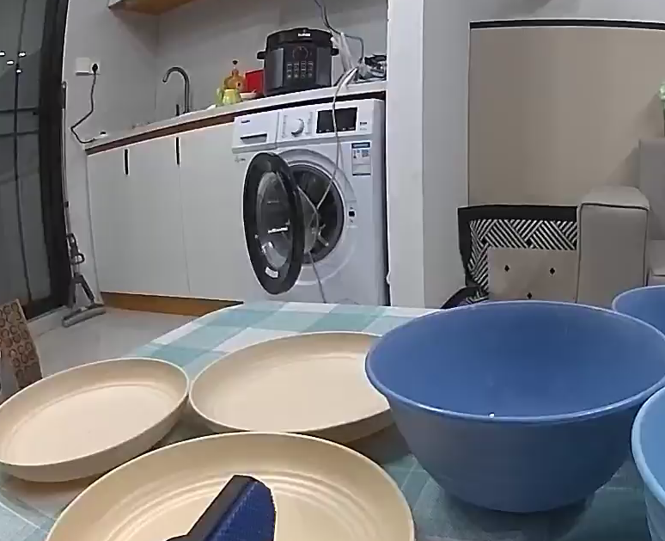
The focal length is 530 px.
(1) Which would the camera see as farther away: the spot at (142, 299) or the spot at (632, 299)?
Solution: spot at (142, 299)
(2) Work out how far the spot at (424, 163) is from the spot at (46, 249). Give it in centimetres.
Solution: 201
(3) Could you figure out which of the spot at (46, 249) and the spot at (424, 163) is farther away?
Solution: spot at (46, 249)
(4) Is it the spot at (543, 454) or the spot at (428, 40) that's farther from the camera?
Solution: spot at (428, 40)
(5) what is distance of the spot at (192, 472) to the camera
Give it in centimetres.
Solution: 31
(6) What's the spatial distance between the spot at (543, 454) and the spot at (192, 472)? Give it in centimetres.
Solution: 22
